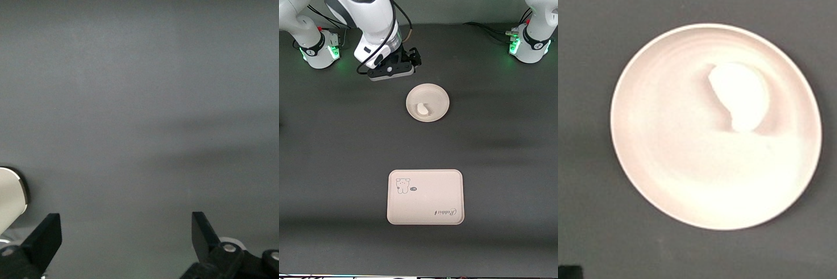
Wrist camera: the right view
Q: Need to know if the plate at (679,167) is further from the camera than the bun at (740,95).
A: yes
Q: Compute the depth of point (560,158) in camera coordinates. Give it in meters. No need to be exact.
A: roughly 0.55 meters
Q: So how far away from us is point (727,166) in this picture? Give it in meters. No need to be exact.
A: roughly 0.50 meters
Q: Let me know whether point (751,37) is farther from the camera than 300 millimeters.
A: yes
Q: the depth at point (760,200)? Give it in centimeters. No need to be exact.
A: roughly 49 centimeters
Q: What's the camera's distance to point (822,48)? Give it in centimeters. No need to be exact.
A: roughly 44 centimeters
